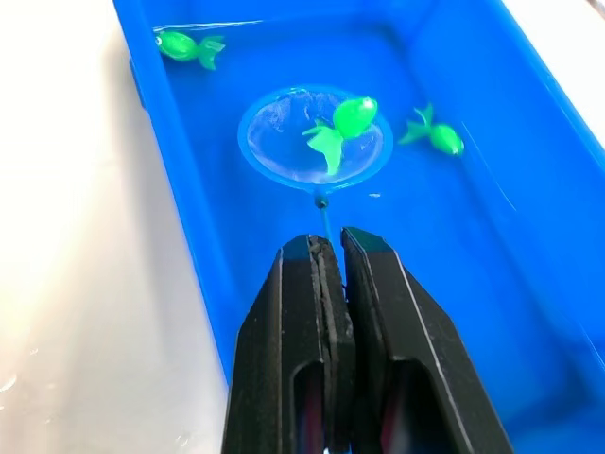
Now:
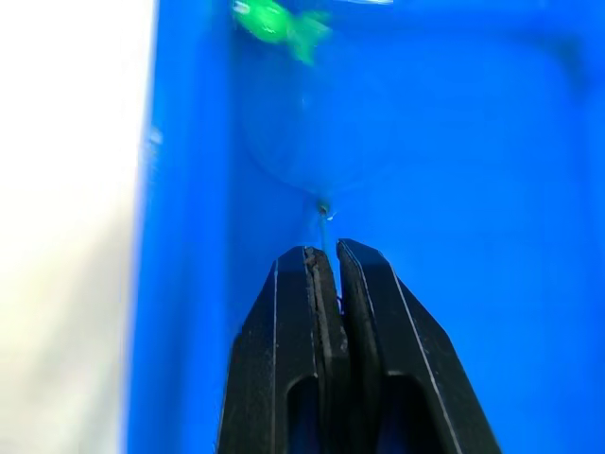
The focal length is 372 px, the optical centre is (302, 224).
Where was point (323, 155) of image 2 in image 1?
[211, 151]
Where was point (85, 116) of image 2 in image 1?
[15, 176]
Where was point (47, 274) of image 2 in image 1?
[11, 299]
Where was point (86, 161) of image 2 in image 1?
[24, 207]
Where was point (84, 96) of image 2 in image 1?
[10, 162]
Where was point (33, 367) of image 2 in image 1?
[16, 375]
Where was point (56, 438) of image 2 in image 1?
[51, 425]
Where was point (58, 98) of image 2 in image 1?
out of view
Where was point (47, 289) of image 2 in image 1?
[14, 311]
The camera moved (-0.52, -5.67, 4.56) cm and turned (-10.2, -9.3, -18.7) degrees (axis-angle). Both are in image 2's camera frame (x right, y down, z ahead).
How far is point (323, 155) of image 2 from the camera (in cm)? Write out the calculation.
Match in image 1: (211, 151)
Lens distortion: small
Corrected for the turn = (211, 151) rotated by (10.2, 9.3, 18.7) degrees = (309, 65)
Shift in y = 65 - 155 = -90 px
Pixels from centre = 65 - 224 = -159 px
Depth = (focal length * move down - pixels from centre * move ahead) / shift = (372 * (-5.67) - (-159) * 4.56) / (-90) = (-2109.24 - (-725.04)) / (-90) = -1384.2 / (-90) = 15.4 cm
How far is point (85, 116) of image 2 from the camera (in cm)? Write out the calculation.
Match in image 1: (15, 176)
Lens distortion: small
Corrected for the turn = (15, 176) rotated by (10.2, 9.3, 18.7) degrees = (126, 38)
Shift in y = 38 - 116 = -78 px
Pixels from centre = 38 - 224 = -186 px
Depth = (focal length * move down - pixels from centre * move ahead) / shift = (372 * (-5.67) - (-186) * 4.56) / (-78) = (-2109.24 - (-848.16)) / (-78) = -1261.08 / (-78) = 16.2 cm
